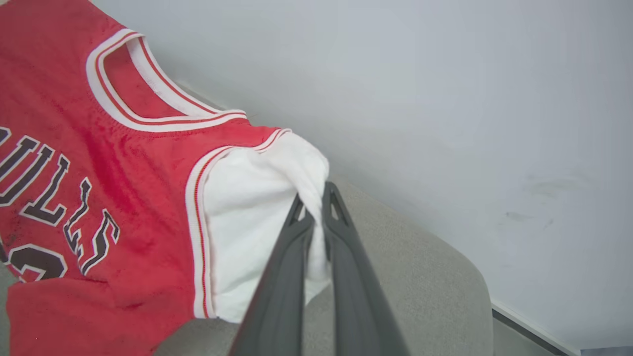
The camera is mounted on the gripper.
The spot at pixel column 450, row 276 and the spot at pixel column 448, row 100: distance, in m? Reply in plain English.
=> The distance of the spot at pixel column 450, row 276 from the spot at pixel column 448, row 100 is about 0.314 m.
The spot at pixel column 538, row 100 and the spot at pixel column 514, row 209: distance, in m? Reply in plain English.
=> The distance of the spot at pixel column 538, row 100 from the spot at pixel column 514, row 209 is about 0.249 m.
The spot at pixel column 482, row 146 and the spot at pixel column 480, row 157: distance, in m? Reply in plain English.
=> The distance of the spot at pixel column 482, row 146 from the spot at pixel column 480, row 157 is about 0.027 m.
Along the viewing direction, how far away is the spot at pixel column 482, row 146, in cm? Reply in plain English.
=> In this image, the depth of the spot at pixel column 482, row 146 is roughly 45.0 cm.
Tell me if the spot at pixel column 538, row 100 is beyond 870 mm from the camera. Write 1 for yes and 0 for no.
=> 0
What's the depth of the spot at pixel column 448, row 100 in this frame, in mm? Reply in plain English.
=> The distance from the camera to the spot at pixel column 448, row 100 is 426 mm.
